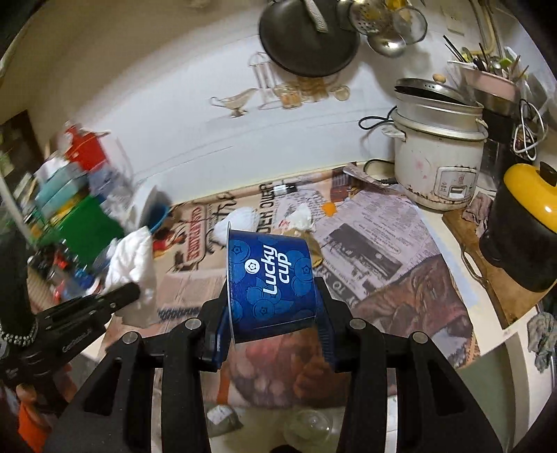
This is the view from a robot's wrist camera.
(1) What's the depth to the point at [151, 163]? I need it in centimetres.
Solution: Roughly 59.7 centimetres.
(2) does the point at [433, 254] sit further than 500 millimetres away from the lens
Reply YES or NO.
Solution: NO.
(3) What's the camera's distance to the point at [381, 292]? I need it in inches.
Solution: Roughly 12.2 inches.
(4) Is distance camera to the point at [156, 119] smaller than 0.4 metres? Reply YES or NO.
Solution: NO.
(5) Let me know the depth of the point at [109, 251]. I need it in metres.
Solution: Roughly 0.503 metres.
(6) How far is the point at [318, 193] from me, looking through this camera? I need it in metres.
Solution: Roughly 0.574 metres.
